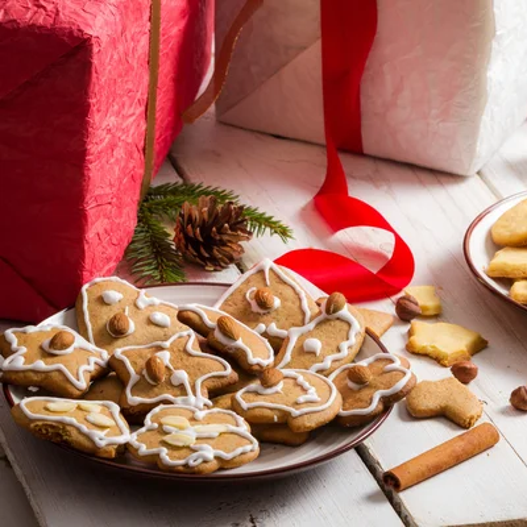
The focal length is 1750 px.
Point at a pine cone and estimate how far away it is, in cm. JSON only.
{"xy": [211, 232], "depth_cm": 130.0}
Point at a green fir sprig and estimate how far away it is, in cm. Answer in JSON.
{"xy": [160, 237], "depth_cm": 131.6}
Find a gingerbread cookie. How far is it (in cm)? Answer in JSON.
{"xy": [194, 440], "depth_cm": 104.5}
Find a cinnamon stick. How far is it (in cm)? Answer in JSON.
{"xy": [442, 457], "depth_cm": 111.4}
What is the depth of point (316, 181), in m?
1.454
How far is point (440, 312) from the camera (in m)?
1.286
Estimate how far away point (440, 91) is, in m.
1.416
